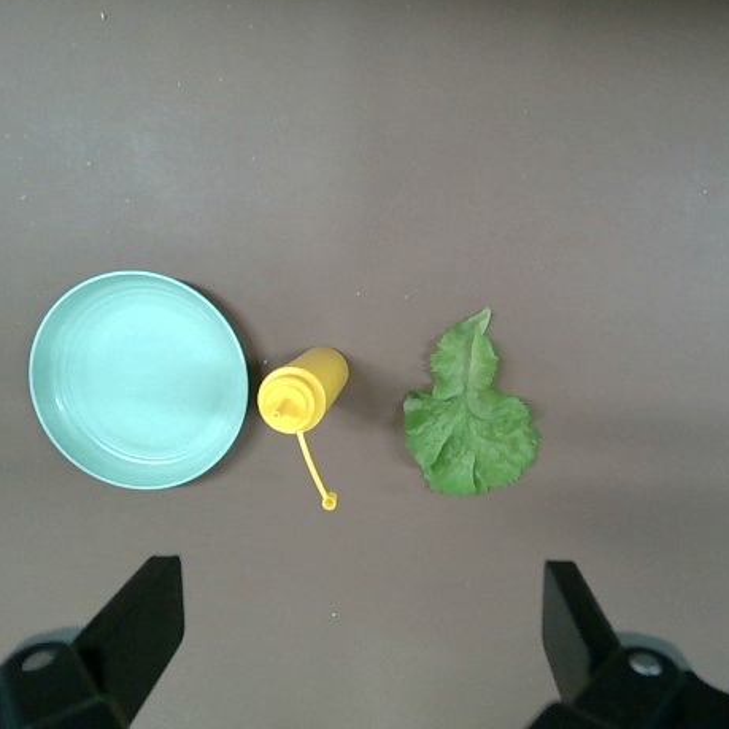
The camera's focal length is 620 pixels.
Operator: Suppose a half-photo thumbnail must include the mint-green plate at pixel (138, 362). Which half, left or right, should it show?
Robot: left
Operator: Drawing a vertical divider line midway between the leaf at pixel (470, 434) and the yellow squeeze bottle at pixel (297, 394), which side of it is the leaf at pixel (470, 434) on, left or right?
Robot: right
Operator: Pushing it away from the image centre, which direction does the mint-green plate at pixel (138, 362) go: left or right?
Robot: left
